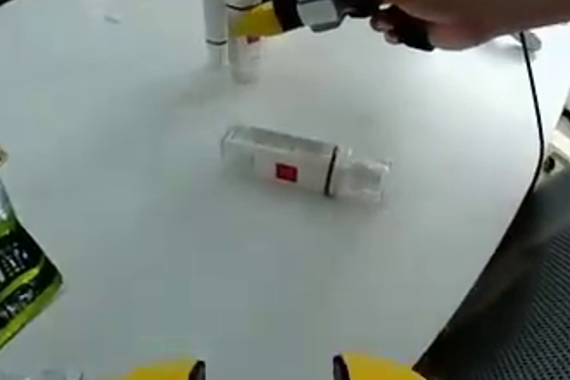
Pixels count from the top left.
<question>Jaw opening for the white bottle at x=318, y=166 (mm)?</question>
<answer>33 millimeters.</answer>
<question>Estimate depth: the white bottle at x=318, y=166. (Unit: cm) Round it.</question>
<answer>25 centimeters.</answer>
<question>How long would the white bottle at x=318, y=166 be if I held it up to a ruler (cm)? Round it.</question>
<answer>12 centimeters.</answer>
